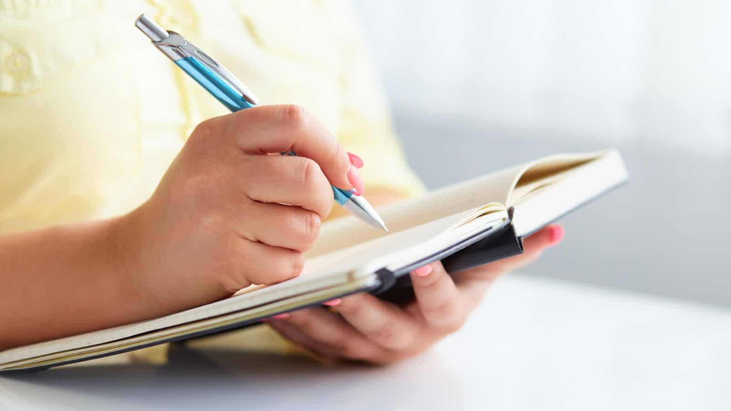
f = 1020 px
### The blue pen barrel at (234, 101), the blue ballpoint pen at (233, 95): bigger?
The blue ballpoint pen wins.

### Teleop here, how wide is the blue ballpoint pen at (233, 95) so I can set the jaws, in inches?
It measures about 0.4 inches.

